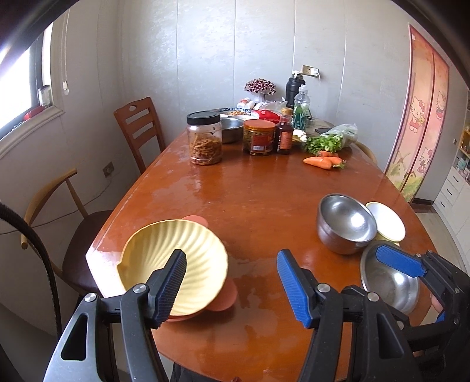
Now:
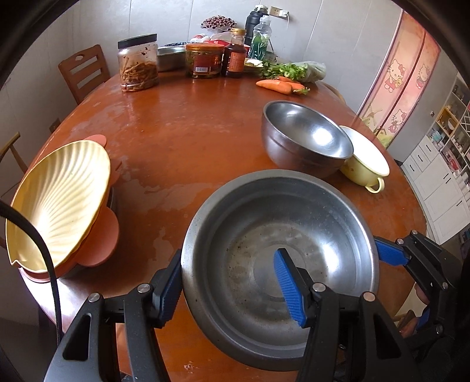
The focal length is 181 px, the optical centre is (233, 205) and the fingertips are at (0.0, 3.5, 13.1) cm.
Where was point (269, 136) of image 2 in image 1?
[321, 226]
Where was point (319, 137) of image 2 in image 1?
[355, 221]
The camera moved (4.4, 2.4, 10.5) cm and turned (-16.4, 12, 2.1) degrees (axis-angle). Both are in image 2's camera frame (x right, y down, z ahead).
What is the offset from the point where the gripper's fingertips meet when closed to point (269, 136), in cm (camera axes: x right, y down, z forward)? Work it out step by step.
In image 1: (321, 226)
Lens distortion: too large to triangulate
Depth by eye ≈ 17.8 cm
Right of the camera ≈ 3.8 cm
Down from the camera ≈ -7.3 cm
Offset = (right, down, depth) − fingertips = (3.8, -7.3, 17.8) − (0.0, 3.5, 13.1) = (3.8, -10.8, 4.7) cm
Would closing now pinch that exact spot? no
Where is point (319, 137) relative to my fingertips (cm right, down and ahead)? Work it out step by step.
In image 1: (355, 221)
Lens distortion: too large to triangulate
Depth by eye ≈ 21.3 cm
Right of the camera ≈ 11.7 cm
Down from the camera ≈ -9.2 cm
Offset = (right, down, depth) − fingertips = (11.7, -9.2, 21.3) − (0.0, 3.5, 13.1) = (11.7, -12.7, 8.2) cm
Would closing now pinch that exact spot? no
